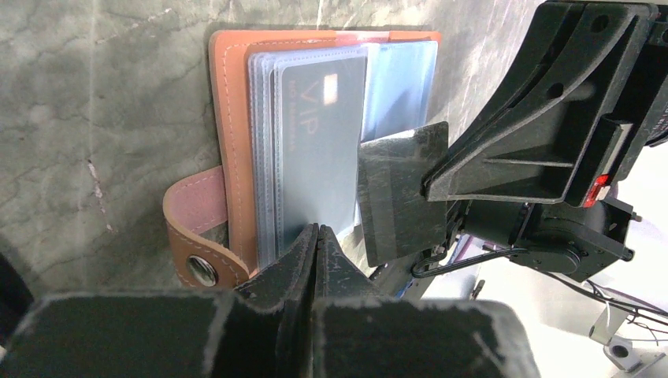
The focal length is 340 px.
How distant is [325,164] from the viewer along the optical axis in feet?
0.473

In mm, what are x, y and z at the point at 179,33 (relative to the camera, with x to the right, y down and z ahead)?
(-42, -43, 92)

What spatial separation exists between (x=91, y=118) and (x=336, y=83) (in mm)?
83

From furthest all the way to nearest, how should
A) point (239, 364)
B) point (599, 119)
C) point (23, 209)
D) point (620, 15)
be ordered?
point (599, 119)
point (620, 15)
point (23, 209)
point (239, 364)

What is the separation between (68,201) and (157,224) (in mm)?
25

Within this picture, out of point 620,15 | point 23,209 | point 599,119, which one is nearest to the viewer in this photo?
point 23,209

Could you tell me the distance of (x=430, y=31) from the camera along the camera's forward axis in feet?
0.670

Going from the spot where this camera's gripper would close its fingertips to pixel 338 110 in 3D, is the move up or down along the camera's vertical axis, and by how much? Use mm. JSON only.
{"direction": "up", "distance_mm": 50}

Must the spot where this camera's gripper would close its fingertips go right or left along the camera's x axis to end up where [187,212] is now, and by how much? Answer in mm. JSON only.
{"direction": "left", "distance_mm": 40}

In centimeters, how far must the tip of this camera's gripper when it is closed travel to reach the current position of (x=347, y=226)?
3.4

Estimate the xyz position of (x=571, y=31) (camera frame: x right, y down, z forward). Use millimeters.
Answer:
(122, -81, 172)

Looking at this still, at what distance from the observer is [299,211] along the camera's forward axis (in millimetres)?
141

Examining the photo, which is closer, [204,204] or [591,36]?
[204,204]

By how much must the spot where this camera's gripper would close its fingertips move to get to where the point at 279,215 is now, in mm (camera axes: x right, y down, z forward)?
(-15, -8, -18)

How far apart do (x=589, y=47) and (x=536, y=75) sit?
1.00 inches

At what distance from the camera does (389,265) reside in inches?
11.15

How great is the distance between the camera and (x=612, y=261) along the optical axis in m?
0.301

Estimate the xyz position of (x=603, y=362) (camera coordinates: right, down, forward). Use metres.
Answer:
(0.649, 0.412, 0.808)

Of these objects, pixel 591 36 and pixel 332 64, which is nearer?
pixel 332 64

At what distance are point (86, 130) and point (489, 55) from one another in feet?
1.140

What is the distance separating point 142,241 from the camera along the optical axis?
10.2 cm

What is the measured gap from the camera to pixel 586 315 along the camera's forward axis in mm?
814

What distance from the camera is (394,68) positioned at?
0.170 meters

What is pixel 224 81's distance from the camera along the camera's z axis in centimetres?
10.2

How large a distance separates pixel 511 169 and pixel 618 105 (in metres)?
0.059

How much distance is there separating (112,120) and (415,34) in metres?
0.160

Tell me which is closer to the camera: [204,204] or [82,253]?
[82,253]
